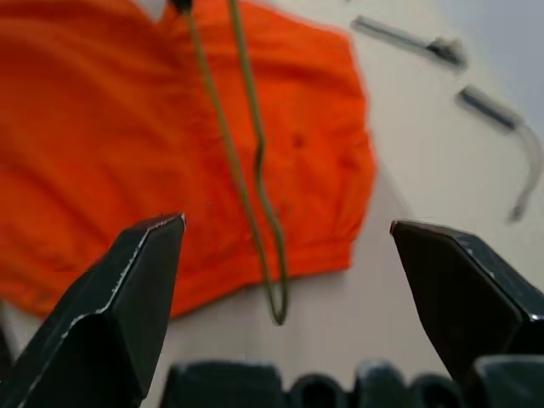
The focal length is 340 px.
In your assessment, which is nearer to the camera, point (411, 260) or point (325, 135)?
point (411, 260)

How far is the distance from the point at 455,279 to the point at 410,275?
0.021 meters

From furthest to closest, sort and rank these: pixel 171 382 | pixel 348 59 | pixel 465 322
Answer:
pixel 348 59 > pixel 465 322 > pixel 171 382

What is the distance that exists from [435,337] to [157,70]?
1.042 ft

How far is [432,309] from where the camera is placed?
0.267ft

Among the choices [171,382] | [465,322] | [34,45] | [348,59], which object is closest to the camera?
[171,382]

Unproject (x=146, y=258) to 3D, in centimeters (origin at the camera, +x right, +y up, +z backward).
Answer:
(-2.5, -1.2, -7.0)

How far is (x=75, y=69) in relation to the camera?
284mm

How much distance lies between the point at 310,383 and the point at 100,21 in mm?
351

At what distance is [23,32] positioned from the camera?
0.273 m

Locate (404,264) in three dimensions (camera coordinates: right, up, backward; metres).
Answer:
(0.039, -0.019, -0.097)

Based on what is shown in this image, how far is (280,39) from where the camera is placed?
37.4 cm

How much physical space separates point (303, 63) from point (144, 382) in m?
0.361

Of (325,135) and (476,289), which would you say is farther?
(325,135)

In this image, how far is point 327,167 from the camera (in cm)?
33.0

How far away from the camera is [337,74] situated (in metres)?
0.375

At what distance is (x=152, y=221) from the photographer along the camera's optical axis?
8.5 centimetres

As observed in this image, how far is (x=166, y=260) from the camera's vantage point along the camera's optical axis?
8.3cm

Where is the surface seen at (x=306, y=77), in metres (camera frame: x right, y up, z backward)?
(0.042, 0.134, -0.369)

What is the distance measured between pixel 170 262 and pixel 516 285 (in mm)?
75

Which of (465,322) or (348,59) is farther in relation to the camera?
(348,59)

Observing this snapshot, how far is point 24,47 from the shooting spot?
0.271 m

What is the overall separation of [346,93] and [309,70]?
4.9cm
